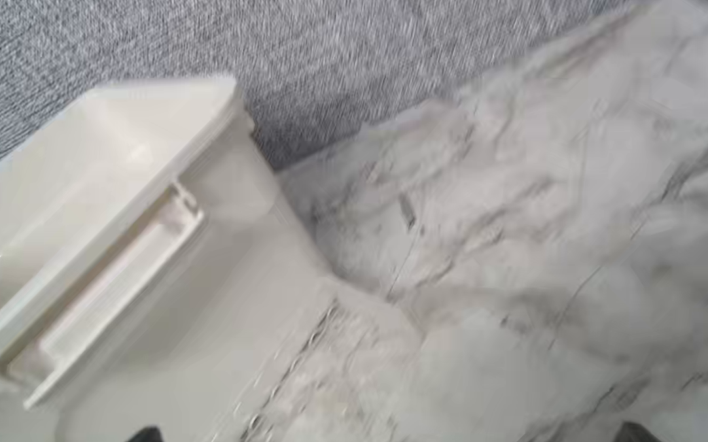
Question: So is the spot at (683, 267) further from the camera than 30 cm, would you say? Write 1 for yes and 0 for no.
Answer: 0

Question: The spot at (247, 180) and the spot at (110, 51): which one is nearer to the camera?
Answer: the spot at (247, 180)

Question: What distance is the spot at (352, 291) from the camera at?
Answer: 35 cm

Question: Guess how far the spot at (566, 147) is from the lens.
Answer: 33 cm

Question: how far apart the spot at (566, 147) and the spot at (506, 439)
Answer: 21 cm

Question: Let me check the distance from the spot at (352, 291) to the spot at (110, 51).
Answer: 38 cm

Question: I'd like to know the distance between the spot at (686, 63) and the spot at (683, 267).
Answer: 18 cm

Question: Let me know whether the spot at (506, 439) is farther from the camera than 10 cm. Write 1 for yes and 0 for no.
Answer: 1

